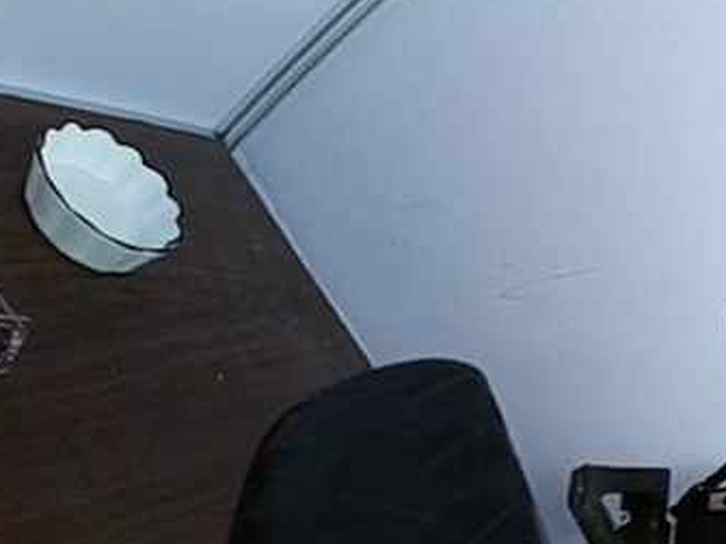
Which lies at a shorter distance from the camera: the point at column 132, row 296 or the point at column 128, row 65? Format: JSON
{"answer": "point at column 132, row 296"}
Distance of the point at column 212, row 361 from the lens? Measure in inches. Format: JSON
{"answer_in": 22.7}
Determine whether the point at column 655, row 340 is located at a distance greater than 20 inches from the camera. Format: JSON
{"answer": true}
